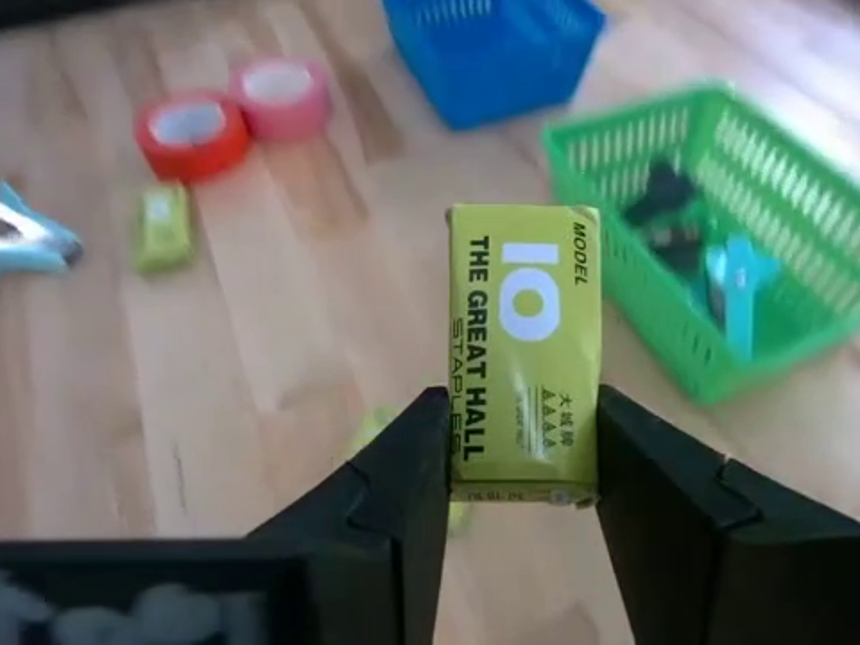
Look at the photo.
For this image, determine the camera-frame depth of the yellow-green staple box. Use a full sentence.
Seen from the camera, the yellow-green staple box lies at a depth of 10.6 cm.
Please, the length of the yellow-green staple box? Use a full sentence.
The actual length of the yellow-green staple box is close to 5.2 cm.
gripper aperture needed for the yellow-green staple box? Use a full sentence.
The yellow-green staple box has a width of 2.6 cm.
